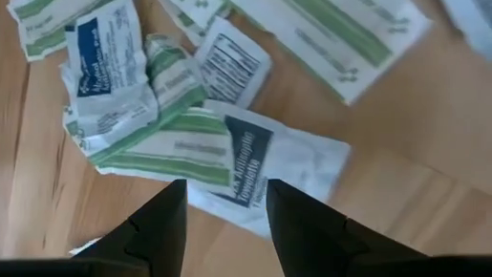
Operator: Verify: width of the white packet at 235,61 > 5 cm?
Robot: no
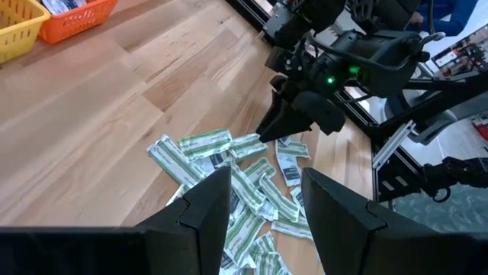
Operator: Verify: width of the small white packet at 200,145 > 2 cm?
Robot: yes
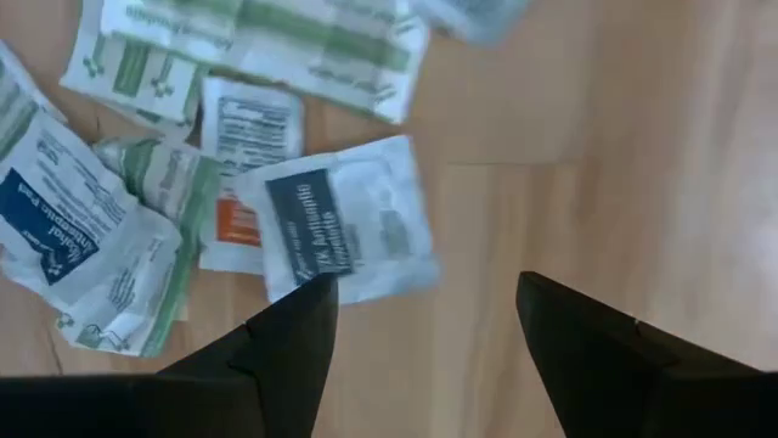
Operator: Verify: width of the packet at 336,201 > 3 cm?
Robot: yes
